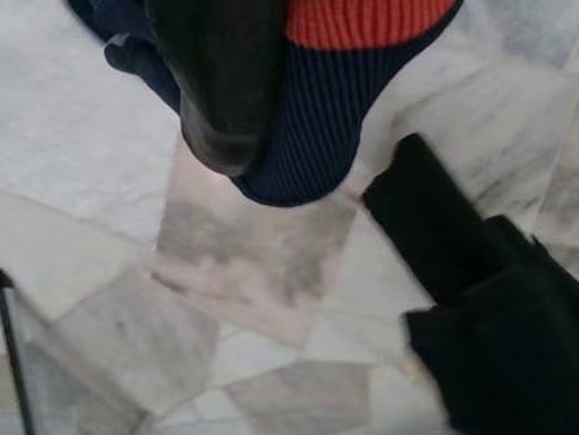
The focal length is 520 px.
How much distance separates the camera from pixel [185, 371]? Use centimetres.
The z-distance from the camera to pixel [185, 371] is 94.8 cm.

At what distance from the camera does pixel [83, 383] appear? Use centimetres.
From the viewpoint of this photo, pixel [83, 383] is 91.0 cm away.

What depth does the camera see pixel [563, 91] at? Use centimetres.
Pixel [563, 91] lies at roughly 80.6 cm from the camera.

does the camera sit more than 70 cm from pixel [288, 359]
yes

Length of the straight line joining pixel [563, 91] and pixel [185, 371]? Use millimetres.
The actual distance between pixel [563, 91] and pixel [185, 371] is close to 777 mm.

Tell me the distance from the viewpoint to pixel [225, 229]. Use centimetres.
The camera is separated from pixel [225, 229] by 80.5 cm.

